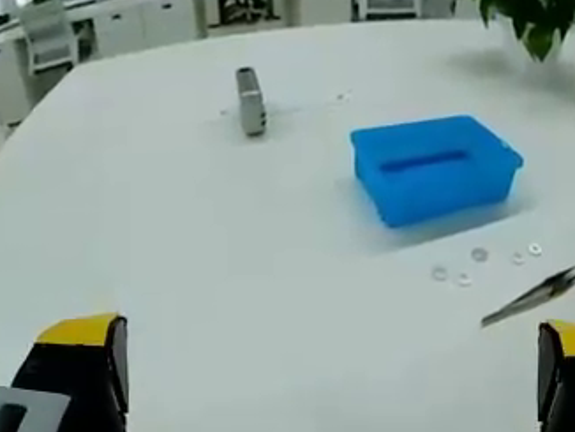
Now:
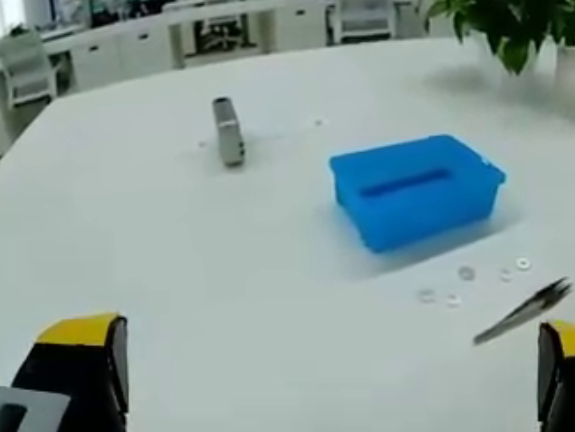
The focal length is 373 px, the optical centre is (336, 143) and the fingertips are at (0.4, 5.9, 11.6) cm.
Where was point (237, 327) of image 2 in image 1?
[250, 296]
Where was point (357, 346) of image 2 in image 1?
[368, 320]
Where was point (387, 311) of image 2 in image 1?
[399, 287]
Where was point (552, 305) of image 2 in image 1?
[560, 294]
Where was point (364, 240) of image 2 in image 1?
[380, 215]
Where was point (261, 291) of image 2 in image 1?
[277, 261]
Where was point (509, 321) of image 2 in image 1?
[517, 305]
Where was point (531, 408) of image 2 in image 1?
[532, 408]
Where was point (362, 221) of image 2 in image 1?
[380, 196]
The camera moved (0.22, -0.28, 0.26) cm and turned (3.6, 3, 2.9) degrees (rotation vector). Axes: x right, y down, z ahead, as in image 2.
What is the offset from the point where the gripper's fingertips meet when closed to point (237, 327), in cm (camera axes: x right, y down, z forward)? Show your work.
Same point in image 1: (250, 296)
Lens distortion: too large to triangulate
Depth ≈ 28.0 cm
Right of the camera ≈ -8.4 cm
Down from the camera ≈ 15.5 cm
Offset = (right, down, depth) - fingertips = (-8.4, 15.5, 28.0) - (0.4, 5.9, 11.6) = (-8.8, 9.6, 16.4) cm
Would the fingertips close on that exact spot? no
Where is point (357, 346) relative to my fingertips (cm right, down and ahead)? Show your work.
Same point in image 1: (368, 320)
Lens distortion: too large to triangulate
Depth ≈ 26.4 cm
Right of the camera ≈ 1.6 cm
Down from the camera ≈ 16.1 cm
Offset = (right, down, depth) - fingertips = (1.6, 16.1, 26.4) - (0.4, 5.9, 11.6) = (1.2, 10.2, 14.8) cm
Would the fingertips close on that exact spot? no
